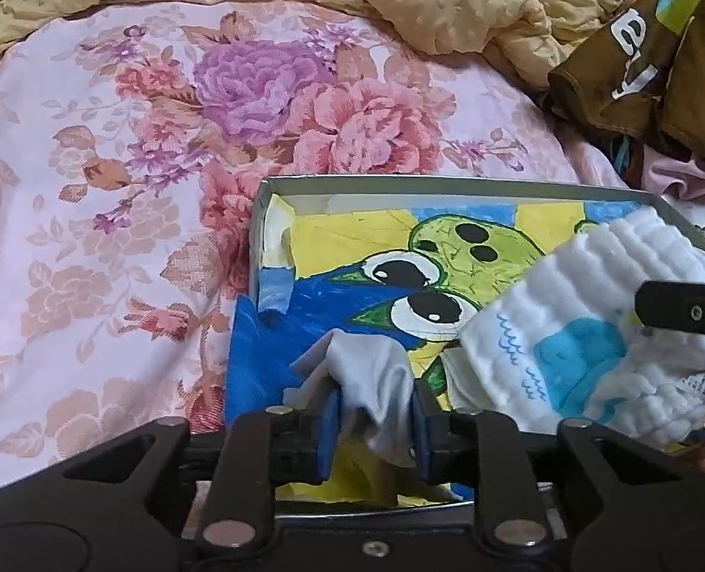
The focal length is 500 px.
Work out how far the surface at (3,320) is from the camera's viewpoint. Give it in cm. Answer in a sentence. I'd estimate 21.4 centimeters.
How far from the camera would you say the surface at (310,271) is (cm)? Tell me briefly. Depth: 32.4 centimeters.
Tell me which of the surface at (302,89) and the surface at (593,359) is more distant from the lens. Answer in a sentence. The surface at (302,89) sits farther back.
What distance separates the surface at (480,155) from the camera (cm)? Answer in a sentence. The surface at (480,155) sits about 44.9 centimeters away.
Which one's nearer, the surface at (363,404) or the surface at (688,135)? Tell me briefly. Should be the surface at (363,404).
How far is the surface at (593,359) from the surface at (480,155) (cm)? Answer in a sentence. They're about 29.4 centimeters apart.
